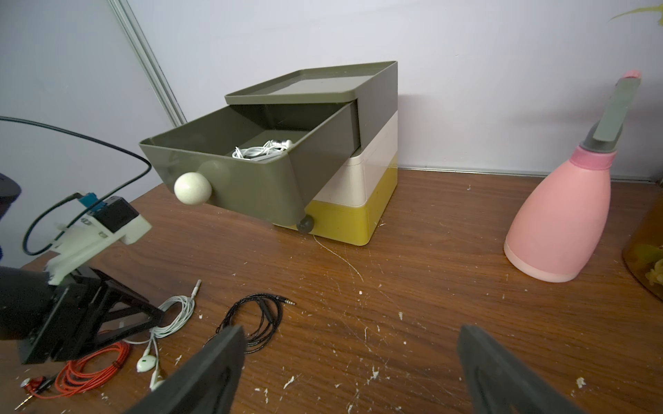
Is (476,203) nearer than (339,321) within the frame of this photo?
No

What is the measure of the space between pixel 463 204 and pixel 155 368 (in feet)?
1.664

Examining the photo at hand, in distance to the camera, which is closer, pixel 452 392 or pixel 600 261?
pixel 452 392

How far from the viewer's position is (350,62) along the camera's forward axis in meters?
0.488

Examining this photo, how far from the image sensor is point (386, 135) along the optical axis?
1.258 ft

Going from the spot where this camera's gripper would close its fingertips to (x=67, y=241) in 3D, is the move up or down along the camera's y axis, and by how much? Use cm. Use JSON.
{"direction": "up", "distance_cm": 2.1}

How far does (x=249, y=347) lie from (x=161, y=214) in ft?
1.526

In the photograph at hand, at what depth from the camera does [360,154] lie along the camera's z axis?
0.969ft

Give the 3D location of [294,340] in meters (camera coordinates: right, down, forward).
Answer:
(-0.058, 0.148, 0.279)

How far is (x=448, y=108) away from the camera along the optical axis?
47.0 centimetres

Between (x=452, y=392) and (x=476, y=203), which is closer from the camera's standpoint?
(x=452, y=392)

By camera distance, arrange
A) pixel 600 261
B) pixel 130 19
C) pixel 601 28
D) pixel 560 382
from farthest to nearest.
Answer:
pixel 130 19 > pixel 601 28 > pixel 600 261 > pixel 560 382

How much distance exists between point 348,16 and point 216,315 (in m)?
0.532

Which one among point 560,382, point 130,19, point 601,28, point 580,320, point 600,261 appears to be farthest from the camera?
point 130,19

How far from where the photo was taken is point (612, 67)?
363 millimetres

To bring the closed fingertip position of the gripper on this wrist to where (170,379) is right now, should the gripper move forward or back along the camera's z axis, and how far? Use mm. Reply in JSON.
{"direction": "back", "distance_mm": 23}

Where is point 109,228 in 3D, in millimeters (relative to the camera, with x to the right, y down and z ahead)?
(-254, 20, 252)

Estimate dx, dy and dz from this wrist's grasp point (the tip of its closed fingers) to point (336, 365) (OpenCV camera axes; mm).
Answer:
(-7, 108, 155)

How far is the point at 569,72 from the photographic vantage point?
382mm

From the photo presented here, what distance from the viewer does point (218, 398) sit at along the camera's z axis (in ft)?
0.259

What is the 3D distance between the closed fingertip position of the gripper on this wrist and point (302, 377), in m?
0.196

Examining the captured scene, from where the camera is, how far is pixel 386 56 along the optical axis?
1.509 ft

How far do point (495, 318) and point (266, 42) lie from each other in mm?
638

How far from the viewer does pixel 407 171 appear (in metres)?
0.549

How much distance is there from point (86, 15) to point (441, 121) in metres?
0.846

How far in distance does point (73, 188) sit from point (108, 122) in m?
0.171

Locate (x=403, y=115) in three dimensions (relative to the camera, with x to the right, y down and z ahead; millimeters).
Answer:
(133, -189, 507)
